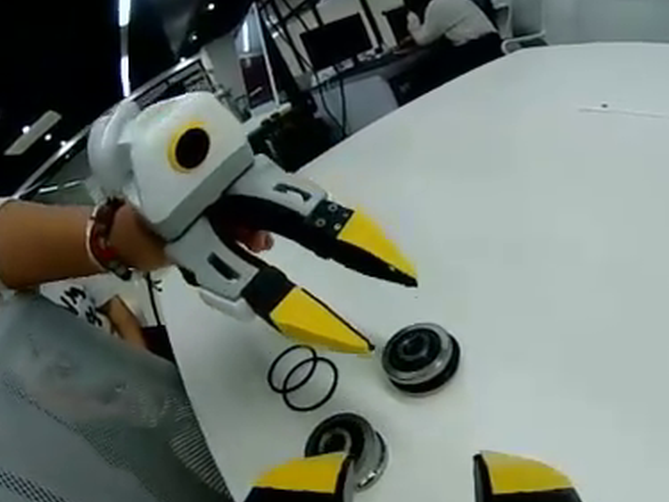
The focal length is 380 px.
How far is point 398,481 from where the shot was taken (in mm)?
161

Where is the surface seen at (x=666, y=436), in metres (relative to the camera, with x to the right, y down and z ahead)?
(0.143, 0.081, 0.103)

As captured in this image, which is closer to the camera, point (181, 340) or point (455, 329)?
point (455, 329)

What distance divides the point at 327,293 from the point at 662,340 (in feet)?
0.848

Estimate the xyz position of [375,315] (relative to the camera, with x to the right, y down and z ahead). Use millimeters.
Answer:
(30, 47, 274)

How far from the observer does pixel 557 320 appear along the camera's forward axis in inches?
7.45

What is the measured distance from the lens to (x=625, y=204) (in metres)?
0.233

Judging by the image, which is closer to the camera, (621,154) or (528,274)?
(528,274)

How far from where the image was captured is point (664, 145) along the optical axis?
0.870ft

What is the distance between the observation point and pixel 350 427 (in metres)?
0.181

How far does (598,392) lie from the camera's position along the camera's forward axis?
141mm

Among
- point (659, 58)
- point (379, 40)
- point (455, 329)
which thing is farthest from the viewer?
point (379, 40)

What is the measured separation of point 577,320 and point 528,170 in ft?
0.687

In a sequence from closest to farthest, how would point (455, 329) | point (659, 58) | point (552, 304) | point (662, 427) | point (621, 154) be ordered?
1. point (662, 427)
2. point (552, 304)
3. point (455, 329)
4. point (621, 154)
5. point (659, 58)

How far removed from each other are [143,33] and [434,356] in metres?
4.898

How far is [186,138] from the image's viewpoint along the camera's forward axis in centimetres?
18.4

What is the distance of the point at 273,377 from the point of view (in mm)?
272

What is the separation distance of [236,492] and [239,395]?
8.4 cm

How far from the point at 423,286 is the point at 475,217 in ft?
0.300

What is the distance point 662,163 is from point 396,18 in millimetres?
3710

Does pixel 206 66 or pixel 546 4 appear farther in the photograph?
pixel 206 66

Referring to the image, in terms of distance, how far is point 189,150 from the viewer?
0.189 metres

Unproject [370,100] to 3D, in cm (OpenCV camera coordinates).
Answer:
(19.2, -92.5, 219.8)
